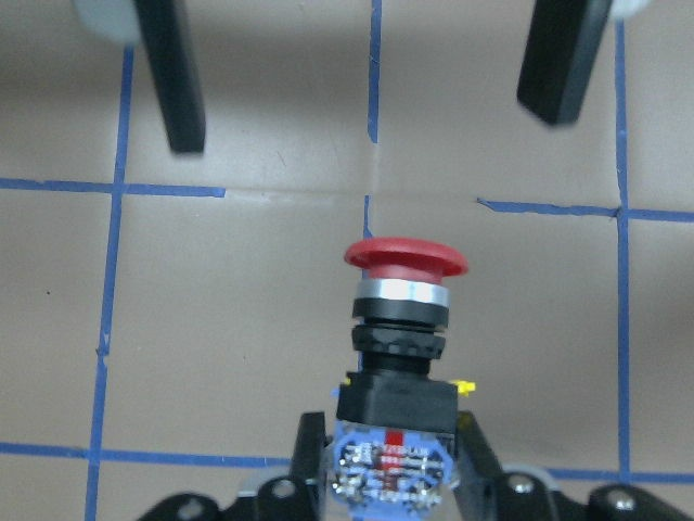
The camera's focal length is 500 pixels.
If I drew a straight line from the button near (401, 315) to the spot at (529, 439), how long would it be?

36.4 cm.

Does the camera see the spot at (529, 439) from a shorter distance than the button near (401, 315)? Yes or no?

No.

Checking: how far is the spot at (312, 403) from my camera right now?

45.4 cm.

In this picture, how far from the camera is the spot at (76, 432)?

45.2 cm.

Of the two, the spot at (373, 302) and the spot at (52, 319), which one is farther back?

The spot at (52, 319).

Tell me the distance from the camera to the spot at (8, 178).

47.5 cm.

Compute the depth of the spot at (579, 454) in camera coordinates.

44.9 cm.

